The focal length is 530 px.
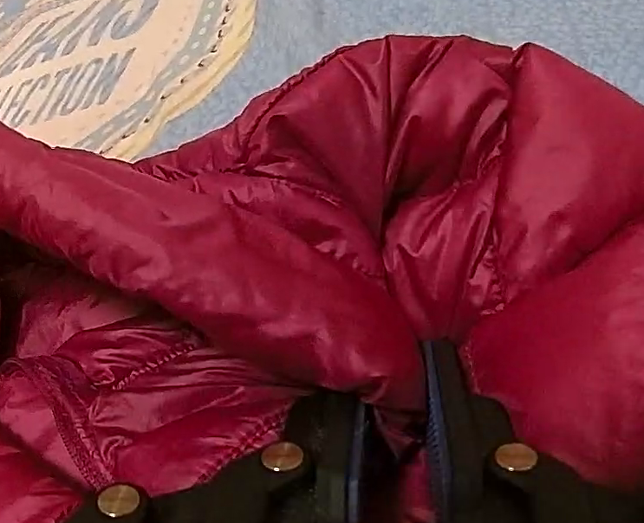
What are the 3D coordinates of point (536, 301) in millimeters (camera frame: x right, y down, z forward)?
(44, 9, 105)

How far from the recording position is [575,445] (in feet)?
0.279

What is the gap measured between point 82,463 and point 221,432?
0.040 m

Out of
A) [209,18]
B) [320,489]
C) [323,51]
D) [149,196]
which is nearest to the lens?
[320,489]

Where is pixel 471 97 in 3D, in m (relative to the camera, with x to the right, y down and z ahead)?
(0.038, -0.042, 0.127)

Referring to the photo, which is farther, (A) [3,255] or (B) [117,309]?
(A) [3,255]

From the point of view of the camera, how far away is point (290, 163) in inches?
5.10

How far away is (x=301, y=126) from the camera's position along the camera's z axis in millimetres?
129

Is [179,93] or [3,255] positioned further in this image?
[179,93]

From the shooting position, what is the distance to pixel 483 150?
0.412ft

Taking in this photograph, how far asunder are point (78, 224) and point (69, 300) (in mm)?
41

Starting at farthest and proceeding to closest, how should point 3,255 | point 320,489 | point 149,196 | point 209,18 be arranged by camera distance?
point 209,18 → point 3,255 → point 149,196 → point 320,489

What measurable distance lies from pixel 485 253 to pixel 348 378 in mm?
44

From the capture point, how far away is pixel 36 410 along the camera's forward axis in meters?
0.128

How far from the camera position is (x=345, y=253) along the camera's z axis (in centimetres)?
12.0

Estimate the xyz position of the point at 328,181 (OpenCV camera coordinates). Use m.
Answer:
(0.002, -0.019, 0.128)

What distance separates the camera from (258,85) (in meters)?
0.212

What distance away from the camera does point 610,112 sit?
0.115 m

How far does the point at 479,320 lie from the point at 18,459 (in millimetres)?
121

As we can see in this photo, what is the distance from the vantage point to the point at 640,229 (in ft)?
0.339

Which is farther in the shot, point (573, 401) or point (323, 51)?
point (323, 51)

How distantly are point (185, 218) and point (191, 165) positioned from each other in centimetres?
3.1

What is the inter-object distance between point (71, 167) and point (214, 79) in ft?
0.406
